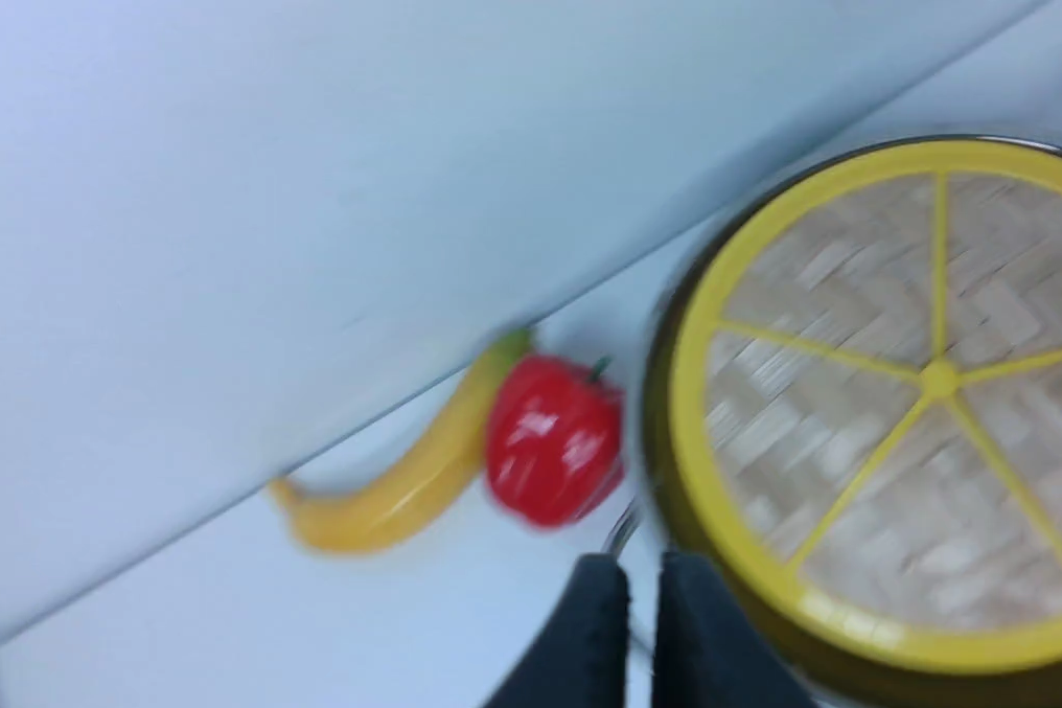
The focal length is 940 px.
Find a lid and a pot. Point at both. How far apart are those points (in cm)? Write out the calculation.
Lid: at (963, 395), depth ≈ 39.1 cm
Pot: at (1028, 699), depth ≈ 36.1 cm
Difference across the image ≈ 11.6 cm
Depth difference = 39.1 − 36.1 = 3.0 cm
Total distance = √(difference across the image² + depth difference²) = √(11.6² + 3.0²) = 12.0 cm
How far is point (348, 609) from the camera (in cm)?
52.0
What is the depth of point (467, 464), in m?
0.50
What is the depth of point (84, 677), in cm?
55.0
